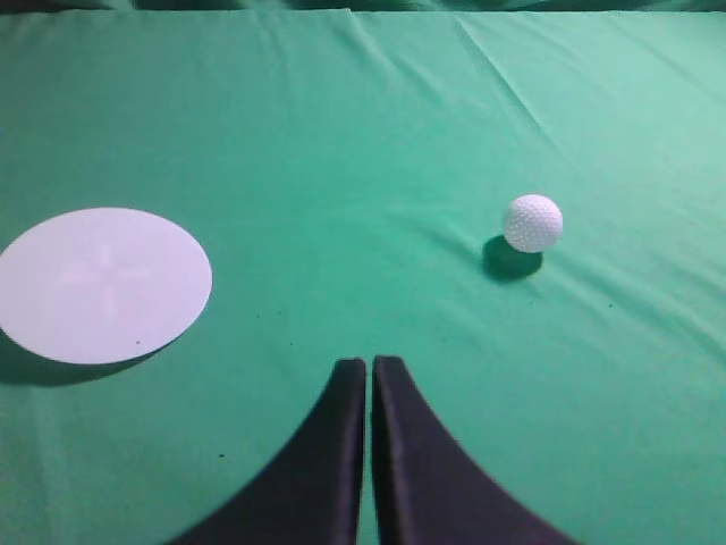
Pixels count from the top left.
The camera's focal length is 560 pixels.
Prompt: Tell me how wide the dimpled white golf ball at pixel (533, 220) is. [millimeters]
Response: Roughly 37 millimeters.

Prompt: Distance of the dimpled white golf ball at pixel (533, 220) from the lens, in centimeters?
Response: I'd estimate 36.7 centimeters.

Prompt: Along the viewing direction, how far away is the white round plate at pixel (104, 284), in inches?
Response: Looks like 12.9 inches.

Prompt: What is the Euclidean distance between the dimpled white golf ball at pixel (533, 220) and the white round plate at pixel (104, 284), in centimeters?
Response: Around 26.9 centimeters.

